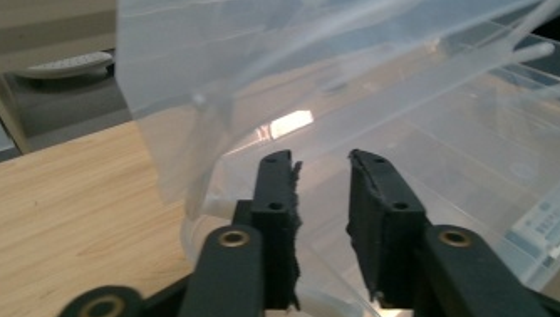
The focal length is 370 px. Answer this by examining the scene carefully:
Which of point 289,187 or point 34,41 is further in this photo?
point 34,41

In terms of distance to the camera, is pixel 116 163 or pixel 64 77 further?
pixel 64 77

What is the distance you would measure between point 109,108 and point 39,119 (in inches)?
10.89

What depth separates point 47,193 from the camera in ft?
1.243

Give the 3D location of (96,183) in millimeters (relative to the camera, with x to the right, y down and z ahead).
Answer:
(-197, 27, 392)

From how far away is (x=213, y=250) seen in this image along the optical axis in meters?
0.067

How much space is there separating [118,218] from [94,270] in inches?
2.31

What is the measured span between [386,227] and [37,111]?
183.5 cm

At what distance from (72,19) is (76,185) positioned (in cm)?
105.4

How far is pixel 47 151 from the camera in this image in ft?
1.413

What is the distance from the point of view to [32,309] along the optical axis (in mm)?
283

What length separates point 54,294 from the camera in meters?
0.293

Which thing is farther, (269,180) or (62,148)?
(62,148)

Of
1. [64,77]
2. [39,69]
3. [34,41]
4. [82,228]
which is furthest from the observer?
[64,77]

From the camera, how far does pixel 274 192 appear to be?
0.085 meters

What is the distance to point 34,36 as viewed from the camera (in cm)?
116.4

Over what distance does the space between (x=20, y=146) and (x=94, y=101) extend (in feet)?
1.342

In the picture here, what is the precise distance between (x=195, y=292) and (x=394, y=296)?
0.047 metres

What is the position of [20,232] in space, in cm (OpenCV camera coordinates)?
(-24.3, 6.9, 34.0)

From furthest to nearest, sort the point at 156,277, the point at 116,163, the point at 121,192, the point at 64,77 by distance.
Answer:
1. the point at 64,77
2. the point at 116,163
3. the point at 121,192
4. the point at 156,277

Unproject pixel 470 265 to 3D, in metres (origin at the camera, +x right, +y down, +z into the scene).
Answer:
(0.032, 0.018, 0.061)

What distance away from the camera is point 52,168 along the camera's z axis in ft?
1.342

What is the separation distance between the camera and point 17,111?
1556mm
